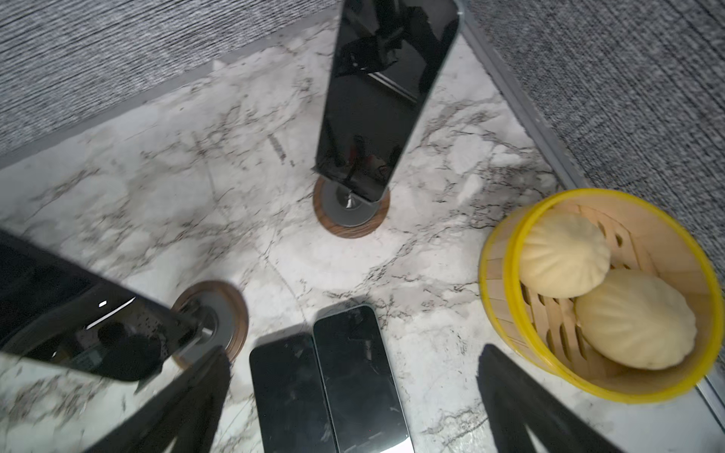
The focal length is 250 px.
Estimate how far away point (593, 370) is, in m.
0.23
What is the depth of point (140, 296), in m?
0.19
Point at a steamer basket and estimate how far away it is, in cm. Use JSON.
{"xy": [650, 244], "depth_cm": 23.7}
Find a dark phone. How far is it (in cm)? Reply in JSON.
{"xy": [366, 411], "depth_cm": 25.0}
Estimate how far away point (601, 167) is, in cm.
31.5
